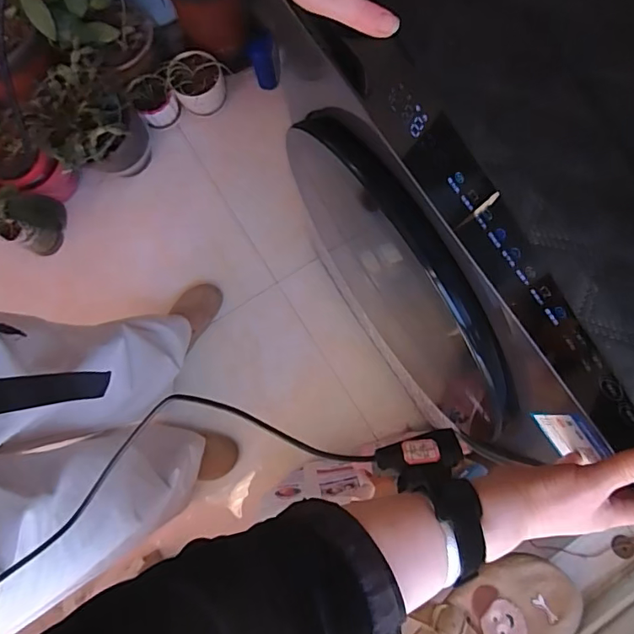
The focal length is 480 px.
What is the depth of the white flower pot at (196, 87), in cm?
124.1
